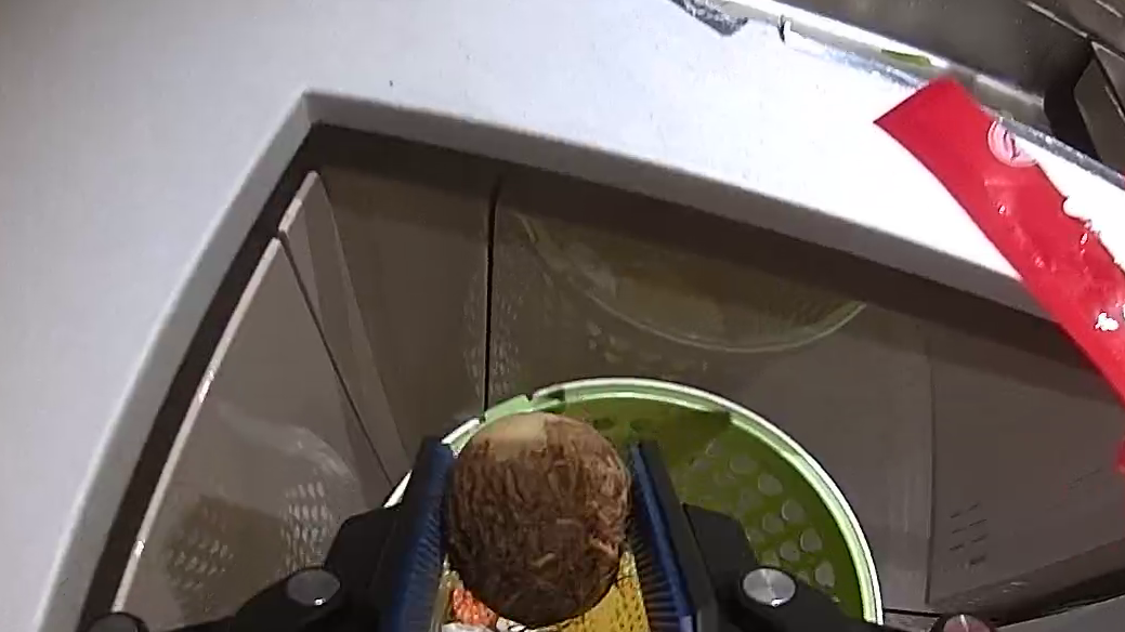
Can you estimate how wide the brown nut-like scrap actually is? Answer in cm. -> 2.8
